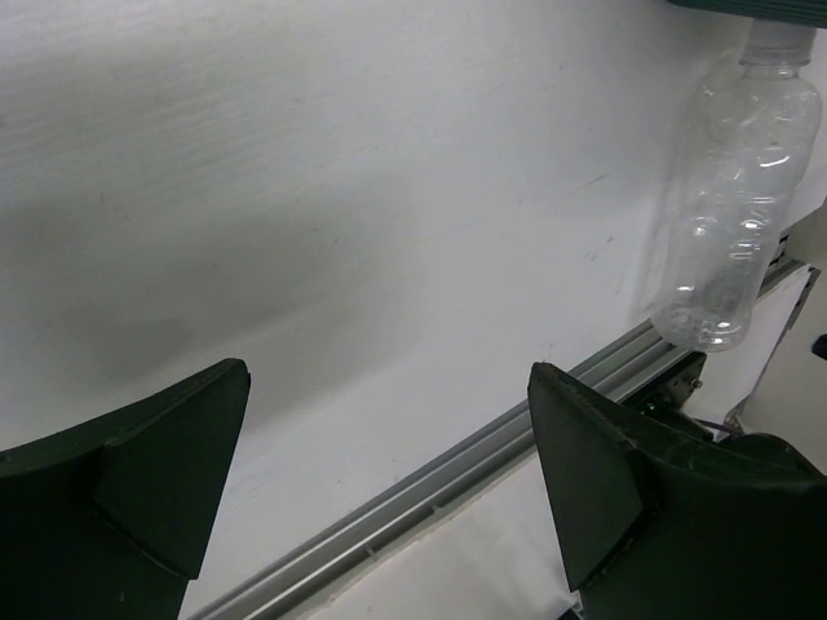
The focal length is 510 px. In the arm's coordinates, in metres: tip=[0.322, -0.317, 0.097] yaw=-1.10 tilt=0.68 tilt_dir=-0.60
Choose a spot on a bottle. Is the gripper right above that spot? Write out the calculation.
Bottle: at (744, 147)
Spot straight below the gripper: (276, 266)
Error right in the image ≈ 0.295 m
Error up in the image ≈ 0.011 m
Image right, in the arm's axes = (cos(yaw), sin(yaw)) = (cos(-1.10), sin(-1.10)) = (0.454, -0.891)
Image up, in the arm's axes = (-sin(yaw), cos(yaw)) = (0.891, 0.454)
Move = error right × image right + error up × image up = 0.295 × (0.454, -0.891) + 0.011 × (0.891, 0.454) = (0.144, -0.258) m
Target = tip + move = (0.322, -0.317) + (0.144, -0.258) = (0.466, -0.575) m
Length of the move = √(0.144² + (-0.258)²) = 0.295 m
Lined up (within 0.02 m)? 0.295 ≥ 0.02, so no
